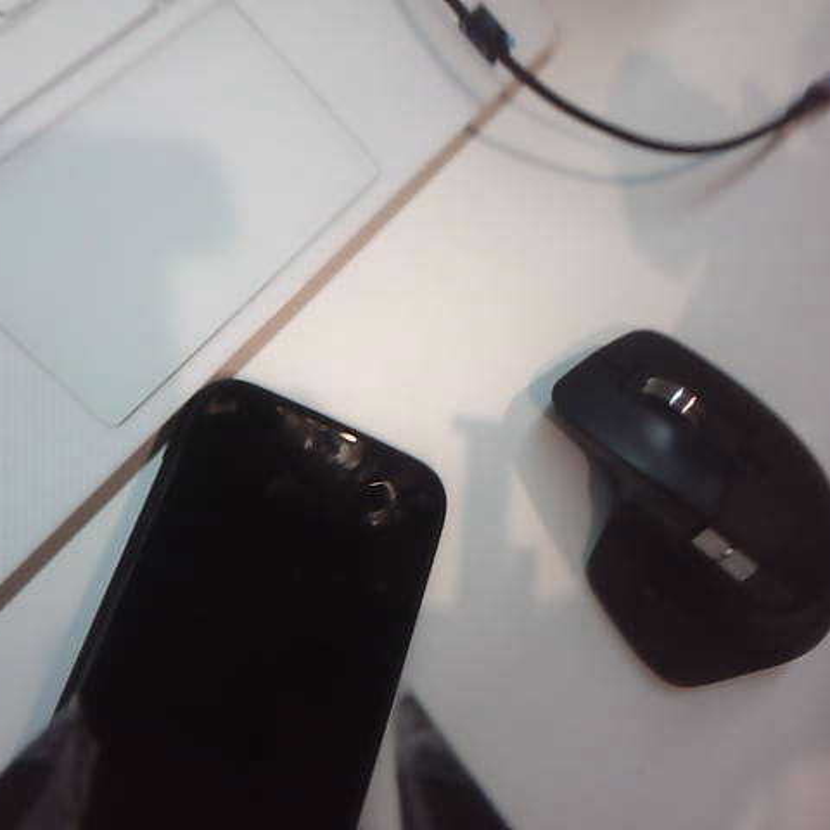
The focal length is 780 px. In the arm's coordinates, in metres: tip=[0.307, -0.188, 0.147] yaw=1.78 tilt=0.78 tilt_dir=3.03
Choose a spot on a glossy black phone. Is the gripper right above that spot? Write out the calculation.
Glossy black phone: at (232, 682)
Where the gripper would land: (146, 656)
Offset right in the image ≈ 0.023 m
Offset up in the image ≈ -0.006 m
Image right, in the arm's axes = (cos(yaw), sin(yaw)) = (cos(1.78), sin(1.78)) = (-0.208, 0.978)
Image up, in the arm's axes = (-sin(yaw), cos(yaw)) = (-0.978, -0.208)
Move = offset right * image right + offset up * image up = 0.023 * (-0.208, 0.978) + (-0.006) * (-0.978, -0.208) = (0.001, 0.024) m
Goal = tip + move = (0.307, -0.188) + (0.001, 0.024) = (0.308, -0.164) m
Distance to move = sqrt(0.001^2 + 0.024^2) = 0.024 m
Lined up (within 0.02 m)? 0.024 >= 0.02, so no
